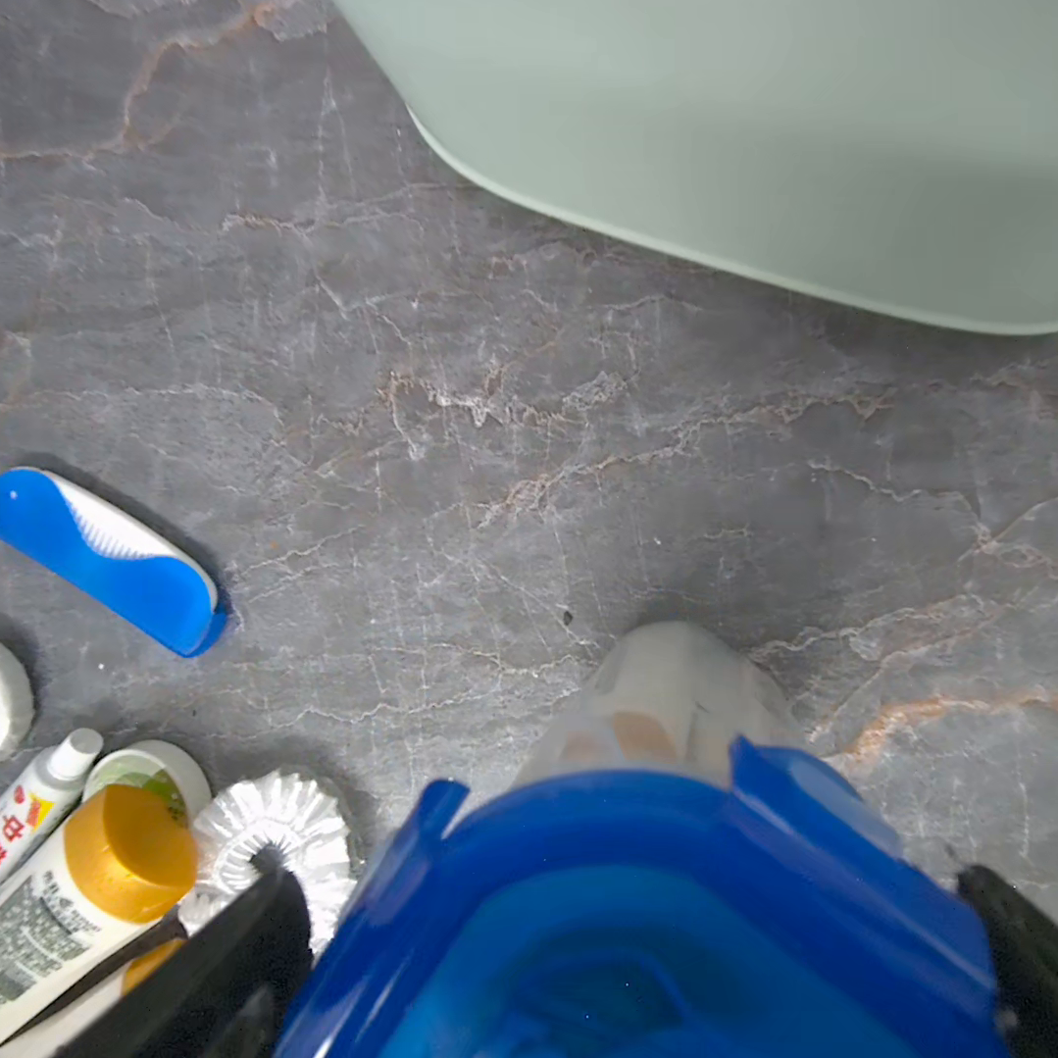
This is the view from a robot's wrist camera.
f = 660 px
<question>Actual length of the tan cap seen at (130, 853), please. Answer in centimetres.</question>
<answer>4.1</answer>
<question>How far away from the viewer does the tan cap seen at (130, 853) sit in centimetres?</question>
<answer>20.6</answer>
